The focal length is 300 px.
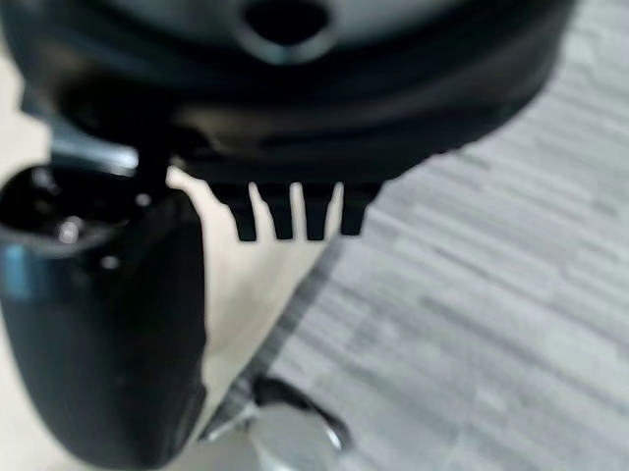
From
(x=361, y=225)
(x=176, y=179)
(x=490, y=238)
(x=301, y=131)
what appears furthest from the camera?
(x=490, y=238)

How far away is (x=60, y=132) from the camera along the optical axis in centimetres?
6.1

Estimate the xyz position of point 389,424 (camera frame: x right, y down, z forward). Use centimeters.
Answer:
(15.1, 35.1, 57.5)

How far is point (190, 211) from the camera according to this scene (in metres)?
0.075

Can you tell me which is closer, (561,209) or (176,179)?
(176,179)

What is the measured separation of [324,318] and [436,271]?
0.289 metres

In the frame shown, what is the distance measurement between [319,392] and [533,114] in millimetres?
980

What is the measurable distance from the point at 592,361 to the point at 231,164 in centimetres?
81.9

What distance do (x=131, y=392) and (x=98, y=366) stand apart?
0.043 ft

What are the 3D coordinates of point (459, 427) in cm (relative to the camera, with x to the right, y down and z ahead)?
(28.1, 34.9, 56.2)

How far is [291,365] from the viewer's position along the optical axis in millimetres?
643

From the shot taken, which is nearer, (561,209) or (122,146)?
(122,146)

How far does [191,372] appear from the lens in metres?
0.091

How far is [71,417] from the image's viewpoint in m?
0.073

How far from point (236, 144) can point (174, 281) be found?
0.118 ft

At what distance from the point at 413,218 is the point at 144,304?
30.26 inches

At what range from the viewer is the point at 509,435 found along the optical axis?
21.60 inches

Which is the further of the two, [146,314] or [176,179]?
[176,179]

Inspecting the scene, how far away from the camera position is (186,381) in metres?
0.090

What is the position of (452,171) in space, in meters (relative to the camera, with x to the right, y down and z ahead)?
(0.388, -0.204, 0.817)

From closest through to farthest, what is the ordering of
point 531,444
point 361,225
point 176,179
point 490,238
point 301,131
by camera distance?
point 301,131 → point 361,225 → point 176,179 → point 531,444 → point 490,238

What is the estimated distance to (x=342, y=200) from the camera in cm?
11.1

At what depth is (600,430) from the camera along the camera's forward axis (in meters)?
0.536
